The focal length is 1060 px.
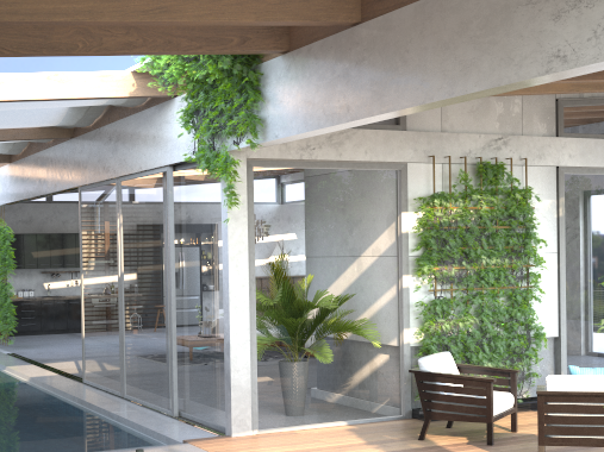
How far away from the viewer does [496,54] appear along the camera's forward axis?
6336 mm

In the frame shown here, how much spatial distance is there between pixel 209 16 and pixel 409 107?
4.90ft

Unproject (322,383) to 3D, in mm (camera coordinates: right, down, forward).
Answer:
(202, 1573, 10459)

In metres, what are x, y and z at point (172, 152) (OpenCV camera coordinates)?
(-1.38, -0.78, 11.30)

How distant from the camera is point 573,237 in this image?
39.3 feet

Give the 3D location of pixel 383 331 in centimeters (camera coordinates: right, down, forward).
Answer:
(83, 108, 1080)

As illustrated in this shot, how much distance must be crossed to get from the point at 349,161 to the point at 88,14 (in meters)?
4.25

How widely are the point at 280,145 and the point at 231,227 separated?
95 cm

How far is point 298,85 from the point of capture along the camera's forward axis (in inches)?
340

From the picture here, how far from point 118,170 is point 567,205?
5.37 metres

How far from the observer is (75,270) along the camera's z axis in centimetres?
2470

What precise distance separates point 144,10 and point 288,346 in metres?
4.28

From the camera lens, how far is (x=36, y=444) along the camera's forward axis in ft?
33.6

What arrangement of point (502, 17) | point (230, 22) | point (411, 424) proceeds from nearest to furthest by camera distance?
point (502, 17) < point (230, 22) < point (411, 424)

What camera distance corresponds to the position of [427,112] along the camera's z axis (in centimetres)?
1109

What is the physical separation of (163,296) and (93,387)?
310 centimetres

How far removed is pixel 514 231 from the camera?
1138 centimetres

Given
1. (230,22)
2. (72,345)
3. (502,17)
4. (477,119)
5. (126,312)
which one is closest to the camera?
(502,17)

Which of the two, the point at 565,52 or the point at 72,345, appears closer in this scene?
the point at 565,52

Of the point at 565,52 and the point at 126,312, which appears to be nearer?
the point at 565,52

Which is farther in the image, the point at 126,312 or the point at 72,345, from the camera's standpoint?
the point at 72,345

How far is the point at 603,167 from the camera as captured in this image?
1212 cm

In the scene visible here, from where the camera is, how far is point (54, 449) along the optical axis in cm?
996
